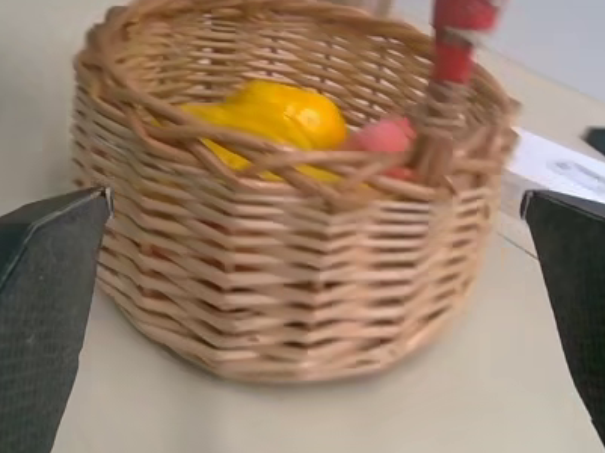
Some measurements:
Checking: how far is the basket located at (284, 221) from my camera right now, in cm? 19.4 cm
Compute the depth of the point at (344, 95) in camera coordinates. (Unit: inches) 14.3 in
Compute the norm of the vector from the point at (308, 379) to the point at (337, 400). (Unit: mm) 15 mm
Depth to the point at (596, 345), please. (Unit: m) 0.081 m
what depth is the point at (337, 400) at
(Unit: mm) 236 mm
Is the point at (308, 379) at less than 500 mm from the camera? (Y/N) Y
